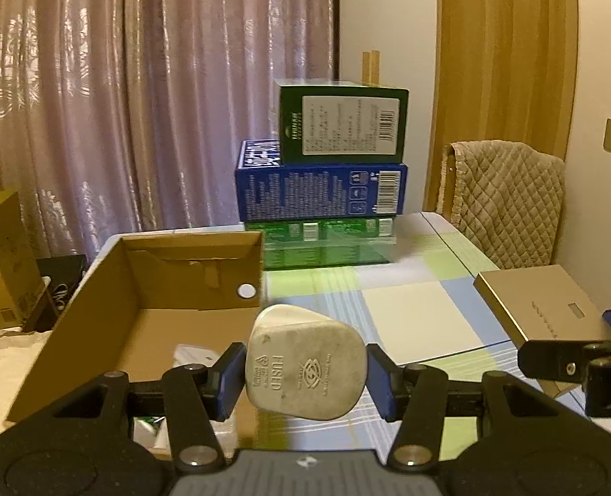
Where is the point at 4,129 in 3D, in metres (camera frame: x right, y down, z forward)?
(-1.388, -0.566, 1.197)

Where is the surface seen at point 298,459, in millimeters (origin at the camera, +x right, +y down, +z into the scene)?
(-1, 38, 59)

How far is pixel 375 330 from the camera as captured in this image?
19.82 inches

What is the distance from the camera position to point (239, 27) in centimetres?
127.5

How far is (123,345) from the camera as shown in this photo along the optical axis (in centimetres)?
45.3

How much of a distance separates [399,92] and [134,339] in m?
0.540

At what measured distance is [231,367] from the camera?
0.118 meters

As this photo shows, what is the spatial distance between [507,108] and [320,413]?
92.1cm

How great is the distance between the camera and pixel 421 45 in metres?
0.751

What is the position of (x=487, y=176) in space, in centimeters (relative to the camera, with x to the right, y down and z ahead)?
(43.9, -17.7, 79.5)

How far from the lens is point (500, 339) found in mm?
473

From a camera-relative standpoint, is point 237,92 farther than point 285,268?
Yes

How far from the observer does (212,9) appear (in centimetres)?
122.0

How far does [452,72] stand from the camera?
0.719m

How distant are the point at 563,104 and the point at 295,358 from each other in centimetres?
109.8

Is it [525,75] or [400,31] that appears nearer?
[525,75]

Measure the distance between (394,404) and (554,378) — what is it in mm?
94

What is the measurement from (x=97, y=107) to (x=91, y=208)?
1.541ft

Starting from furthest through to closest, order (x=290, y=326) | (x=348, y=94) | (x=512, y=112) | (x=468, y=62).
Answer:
(x=512, y=112) → (x=468, y=62) → (x=348, y=94) → (x=290, y=326)

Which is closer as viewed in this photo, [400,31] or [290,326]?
[290,326]

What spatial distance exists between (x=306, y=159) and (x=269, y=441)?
402 millimetres

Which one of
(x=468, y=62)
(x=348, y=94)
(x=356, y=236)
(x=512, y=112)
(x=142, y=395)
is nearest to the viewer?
(x=142, y=395)

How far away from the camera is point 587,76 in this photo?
722 millimetres
